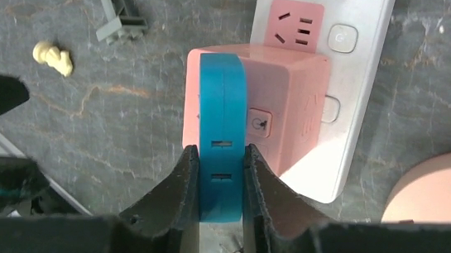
Prompt: In which direction, leftward or rightward from the camera, would a sideways sweep of the flat blue plug at (221, 135) bring it into contact with the white power strip at (367, 19)?
Response: Rightward.

Prompt: If the robot collected items in top-down order as shown in the photo, which of the pink cube socket at (275, 106) or the white power strip at (367, 19) would be collected earlier?
Response: The white power strip.

Prompt: In the camera image, is it false that the white power strip at (367, 19) isn't on the pink cube socket at (275, 106)'s right?
Response: Yes.

Prompt: In a nearest-first ordering of the flat blue plug at (221, 135) and the white power strip at (367, 19) by distance from the camera, would placing the white power strip at (367, 19) first be wrong or correct?
Response: Wrong.

Prompt: First claim: the flat blue plug at (221, 135) is not nearer the camera than the white power strip at (367, 19). Second claim: the white power strip at (367, 19) is not nearer the camera than the flat blue plug at (221, 135). Which is accurate, the second claim or the first claim?
Response: The second claim.

